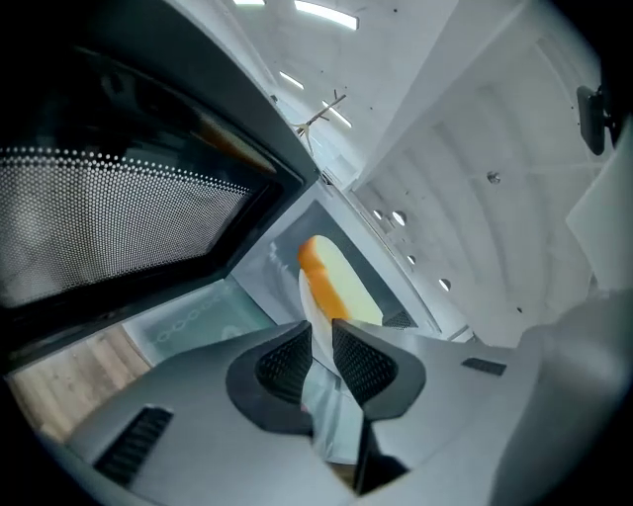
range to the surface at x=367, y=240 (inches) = 7.9
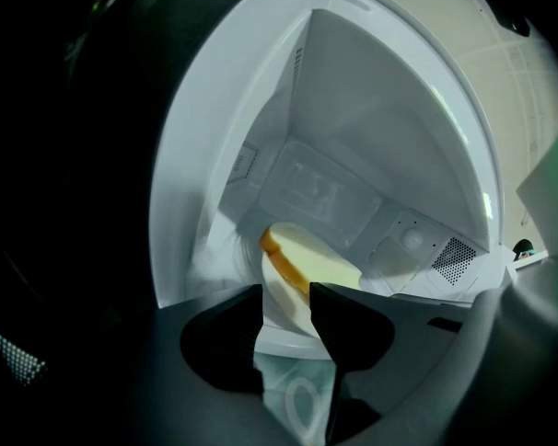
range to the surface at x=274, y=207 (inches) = 12.3
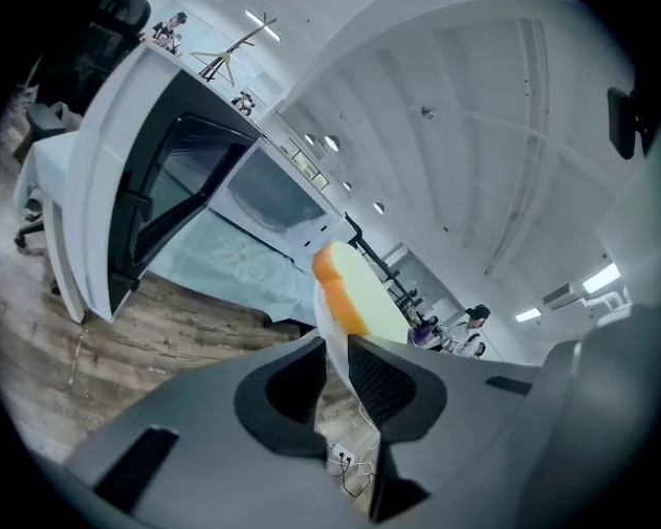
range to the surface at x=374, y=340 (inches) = 3.5
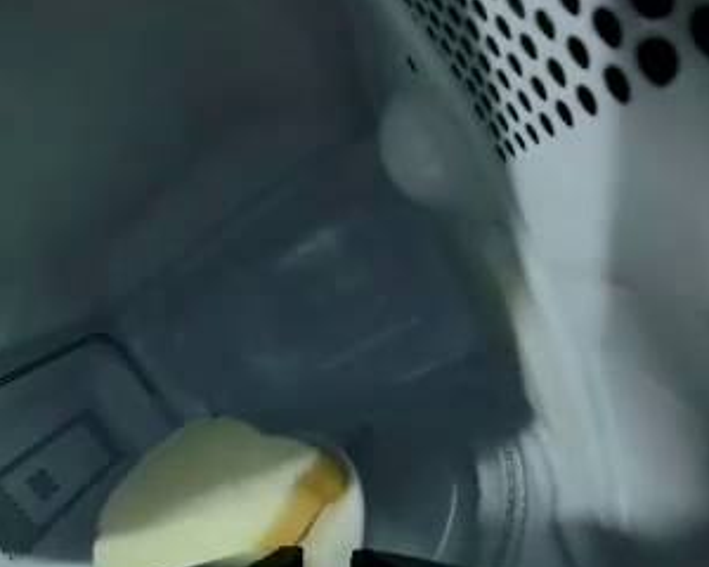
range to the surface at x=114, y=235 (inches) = 7.6
